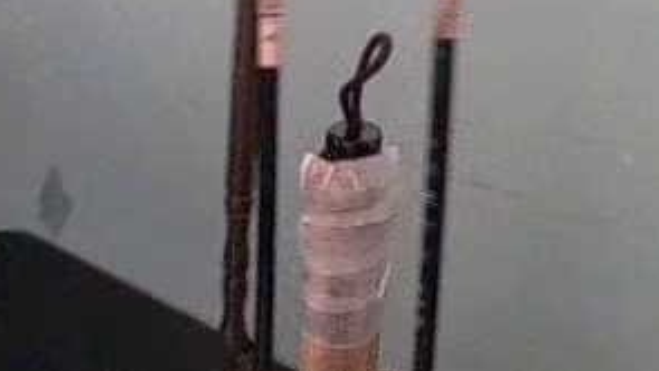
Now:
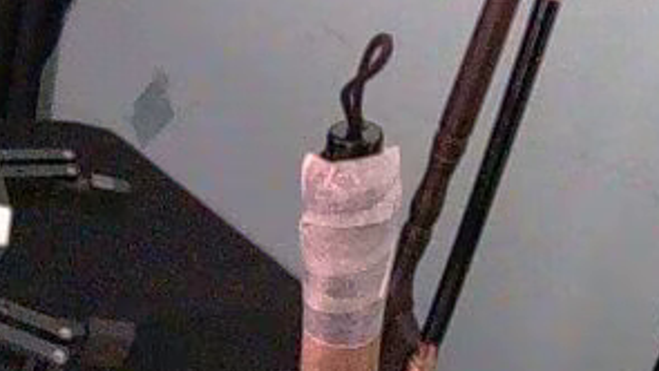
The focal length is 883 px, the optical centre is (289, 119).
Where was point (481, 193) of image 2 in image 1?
[262, 241]
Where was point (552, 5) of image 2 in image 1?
[272, 72]
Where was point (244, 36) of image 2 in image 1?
[112, 118]
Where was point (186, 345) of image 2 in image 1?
out of view
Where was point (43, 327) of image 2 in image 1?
out of view
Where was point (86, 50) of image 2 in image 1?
out of view
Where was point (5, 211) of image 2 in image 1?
out of view
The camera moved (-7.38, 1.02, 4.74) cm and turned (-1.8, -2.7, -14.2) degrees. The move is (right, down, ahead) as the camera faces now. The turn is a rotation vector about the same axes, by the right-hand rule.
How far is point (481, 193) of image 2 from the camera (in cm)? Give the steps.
Same point in image 1: (262, 241)
Lens distortion: small
With the camera's turn undone = (262, 241) rotated by (1.8, 2.7, 14.2) degrees = (278, 208)
Disparity in x = 278 - 481 = -203 px
Pixels from centre = 278 - 289 = -11 px
Depth = (focal length * move right - pixels from centre * move ahead) / disparity = (883 * (-7.38) - (-11) * 4.74) / (-203) = (-6516.54 - (-52.14)) / (-203) = -6464.4 / (-203) = 31.8 cm
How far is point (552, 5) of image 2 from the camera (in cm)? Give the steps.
Same point in image 1: (272, 72)
Lens distortion: small
With the camera's turn undone = (272, 72) rotated by (1.8, 2.7, 14.2) degrees = (329, 47)
Disparity in x = 329 - 552 = -223 px
Pixels from centre = 329 - 289 = 40 px
Depth = (focal length * move right - pixels from centre * move ahead) / disparity = (883 * (-7.38) - 40 * 4.74) / (-223) = (-6516.54 - 189.6) / (-223) = -6706.14 / (-223) = 30.1 cm
